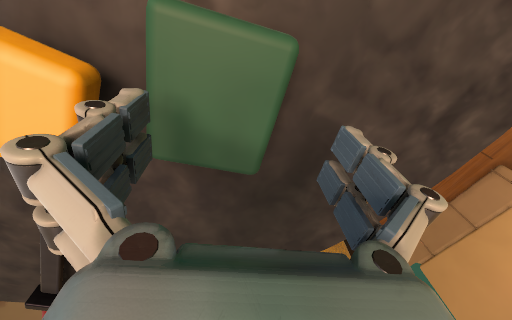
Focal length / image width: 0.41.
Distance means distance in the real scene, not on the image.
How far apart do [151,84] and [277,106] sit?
99mm

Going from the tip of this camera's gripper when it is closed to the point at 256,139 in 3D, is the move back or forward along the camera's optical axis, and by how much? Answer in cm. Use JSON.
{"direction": "forward", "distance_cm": 4.9}

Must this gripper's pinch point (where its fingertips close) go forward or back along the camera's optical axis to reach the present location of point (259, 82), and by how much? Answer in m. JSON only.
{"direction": "forward", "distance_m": 0.020}

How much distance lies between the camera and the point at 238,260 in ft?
0.17

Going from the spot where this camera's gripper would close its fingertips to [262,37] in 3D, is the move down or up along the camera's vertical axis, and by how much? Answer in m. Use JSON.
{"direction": "up", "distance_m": 0.073}

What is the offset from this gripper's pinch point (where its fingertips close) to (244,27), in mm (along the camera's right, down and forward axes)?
(-1, -78, 2)

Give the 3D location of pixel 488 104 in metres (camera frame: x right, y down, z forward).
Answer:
(0.239, -0.057, 0.226)

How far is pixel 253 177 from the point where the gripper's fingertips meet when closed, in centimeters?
11.6

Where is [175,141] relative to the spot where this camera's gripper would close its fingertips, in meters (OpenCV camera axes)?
(-0.064, -0.004, 0.044)

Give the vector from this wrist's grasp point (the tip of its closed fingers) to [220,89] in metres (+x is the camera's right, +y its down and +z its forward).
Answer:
(-0.020, -0.042, 0.022)

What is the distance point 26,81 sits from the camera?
133 millimetres

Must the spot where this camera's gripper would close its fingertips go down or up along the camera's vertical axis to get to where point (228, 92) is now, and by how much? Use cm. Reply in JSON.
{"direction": "up", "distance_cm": 4.1}

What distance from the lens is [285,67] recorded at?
0.16 m

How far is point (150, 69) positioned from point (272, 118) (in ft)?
0.33

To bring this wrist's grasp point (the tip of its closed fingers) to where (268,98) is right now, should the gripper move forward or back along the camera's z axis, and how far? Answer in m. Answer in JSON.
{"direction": "forward", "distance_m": 0.028}

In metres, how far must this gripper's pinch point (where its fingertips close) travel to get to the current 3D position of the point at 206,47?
0.07

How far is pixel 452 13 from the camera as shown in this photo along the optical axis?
17.7cm

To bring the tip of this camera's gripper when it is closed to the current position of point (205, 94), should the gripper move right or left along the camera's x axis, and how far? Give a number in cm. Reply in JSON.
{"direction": "left", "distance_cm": 3.2}

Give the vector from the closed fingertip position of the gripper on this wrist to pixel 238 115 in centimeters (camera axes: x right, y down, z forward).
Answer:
(-0.7, -2.5, 3.5)

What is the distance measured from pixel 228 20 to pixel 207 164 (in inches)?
4.68
